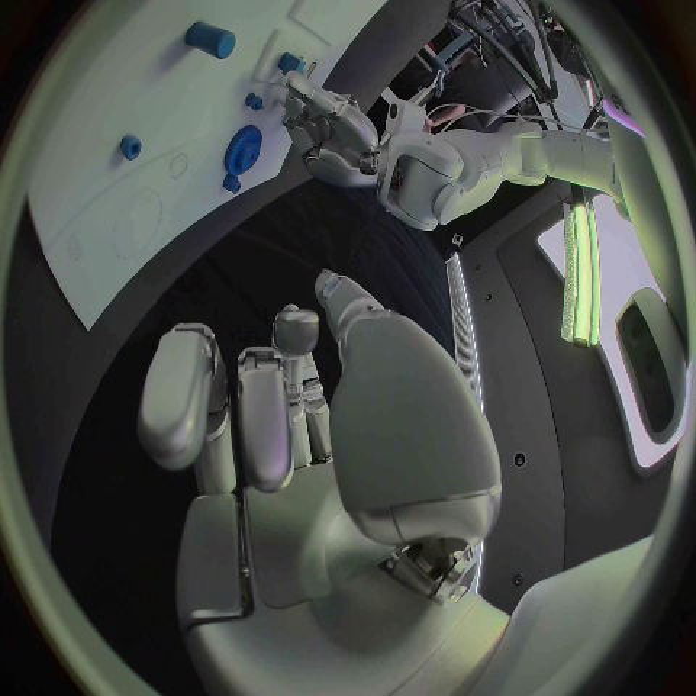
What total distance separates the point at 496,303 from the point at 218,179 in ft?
7.276

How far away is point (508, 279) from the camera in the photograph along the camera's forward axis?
5.160 ft

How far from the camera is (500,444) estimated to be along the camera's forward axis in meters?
1.004

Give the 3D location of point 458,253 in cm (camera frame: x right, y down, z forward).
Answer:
(176.1, -116.2, 253.2)

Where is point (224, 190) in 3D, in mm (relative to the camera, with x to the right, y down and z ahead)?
(-178, -188, 223)

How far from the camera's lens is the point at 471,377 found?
1.433 metres

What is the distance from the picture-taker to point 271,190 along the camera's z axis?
1.302 ft

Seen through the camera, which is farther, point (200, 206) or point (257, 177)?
point (257, 177)

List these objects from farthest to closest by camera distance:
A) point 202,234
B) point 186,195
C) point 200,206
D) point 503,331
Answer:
1. point 503,331
2. point 202,234
3. point 200,206
4. point 186,195

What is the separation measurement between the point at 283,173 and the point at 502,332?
1.884 m

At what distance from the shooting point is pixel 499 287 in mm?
1631

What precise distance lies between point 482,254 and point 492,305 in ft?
2.803

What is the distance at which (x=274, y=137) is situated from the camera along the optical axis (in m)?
0.235

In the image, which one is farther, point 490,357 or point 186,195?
point 490,357

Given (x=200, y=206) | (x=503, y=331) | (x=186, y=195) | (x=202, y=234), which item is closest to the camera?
(x=186, y=195)

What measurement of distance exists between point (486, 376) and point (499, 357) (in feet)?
0.581

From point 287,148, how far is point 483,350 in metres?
1.855

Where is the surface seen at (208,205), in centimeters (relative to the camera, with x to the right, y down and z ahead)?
(-19.3, -16.4, 21.1)

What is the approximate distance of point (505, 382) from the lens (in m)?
1.193

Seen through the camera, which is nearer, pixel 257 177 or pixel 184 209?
pixel 184 209

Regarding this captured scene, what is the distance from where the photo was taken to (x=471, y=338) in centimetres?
165.8

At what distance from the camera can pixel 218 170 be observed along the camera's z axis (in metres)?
0.181

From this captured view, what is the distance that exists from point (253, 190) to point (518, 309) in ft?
6.730
